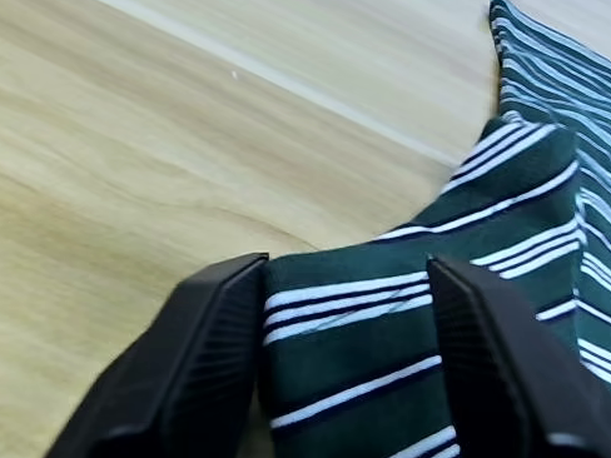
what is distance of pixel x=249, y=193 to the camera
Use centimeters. That's 11.7 centimeters.
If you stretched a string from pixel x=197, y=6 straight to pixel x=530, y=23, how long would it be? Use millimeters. It's about 249 millimeters.
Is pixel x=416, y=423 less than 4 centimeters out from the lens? No
